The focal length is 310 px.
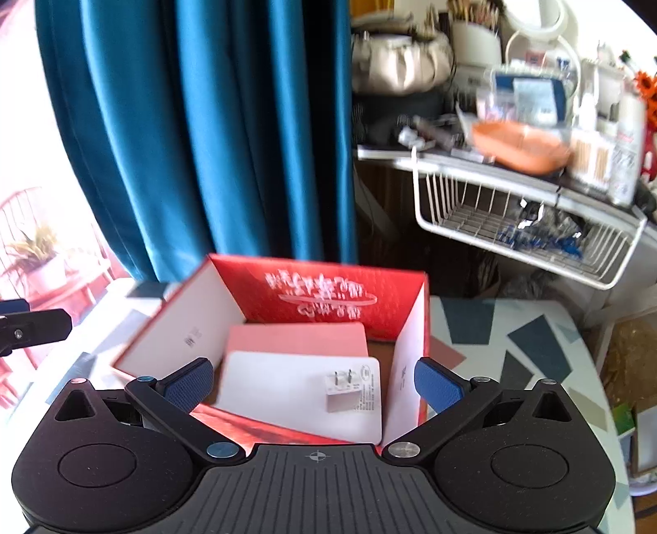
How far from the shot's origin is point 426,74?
0.429m

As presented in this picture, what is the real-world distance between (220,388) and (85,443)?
0.304m

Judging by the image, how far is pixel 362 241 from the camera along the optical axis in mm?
861

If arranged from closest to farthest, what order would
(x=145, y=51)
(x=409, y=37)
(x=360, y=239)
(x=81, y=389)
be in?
(x=81, y=389) < (x=145, y=51) < (x=409, y=37) < (x=360, y=239)

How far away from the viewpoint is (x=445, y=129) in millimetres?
470

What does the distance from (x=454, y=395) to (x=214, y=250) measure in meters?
0.542

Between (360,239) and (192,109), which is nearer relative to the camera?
(192,109)

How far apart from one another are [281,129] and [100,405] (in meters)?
0.440

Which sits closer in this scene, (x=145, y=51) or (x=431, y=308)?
(x=145, y=51)

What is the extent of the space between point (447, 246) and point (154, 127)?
2.482ft

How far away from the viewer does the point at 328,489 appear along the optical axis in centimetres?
4.4

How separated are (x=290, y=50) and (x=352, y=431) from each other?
1.584 feet

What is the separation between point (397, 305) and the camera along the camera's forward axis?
1.299ft

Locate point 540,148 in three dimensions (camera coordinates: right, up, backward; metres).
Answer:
(0.306, 0.176, -0.345)

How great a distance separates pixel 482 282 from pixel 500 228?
33.6 centimetres

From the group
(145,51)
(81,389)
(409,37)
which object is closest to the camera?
(81,389)

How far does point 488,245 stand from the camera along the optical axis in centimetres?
39.4

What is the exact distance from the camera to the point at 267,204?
0.517 m

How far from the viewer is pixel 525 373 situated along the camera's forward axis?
36.9 centimetres

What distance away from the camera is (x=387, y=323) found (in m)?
0.416

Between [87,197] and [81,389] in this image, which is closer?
[81,389]

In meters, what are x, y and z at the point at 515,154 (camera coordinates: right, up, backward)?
(0.248, 0.151, -0.334)

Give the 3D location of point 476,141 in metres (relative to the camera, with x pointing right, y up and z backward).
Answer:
(0.216, 0.185, -0.385)
